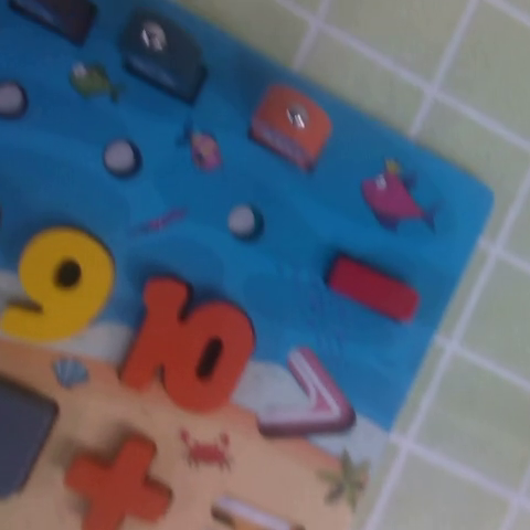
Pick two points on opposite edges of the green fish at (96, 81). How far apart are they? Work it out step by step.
Actual size ≈ 1.0 cm
Opposite edges: (95, 95), (98, 64)
Size in the image = √((98 − 95)² + (95 − 64)²) = 31 px
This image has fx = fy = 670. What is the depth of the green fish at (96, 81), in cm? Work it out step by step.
Distance = focal length × actual size / size in the image = 670 × 1.0 / 31 = 21.6 cm
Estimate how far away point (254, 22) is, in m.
0.24
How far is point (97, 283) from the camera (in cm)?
22.1
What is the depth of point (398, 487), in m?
0.25
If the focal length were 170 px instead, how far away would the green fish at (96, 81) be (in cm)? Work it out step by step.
Distance = focal length × actual size / size in the image = 170 × 1.0 / 31 = 5.5 cm
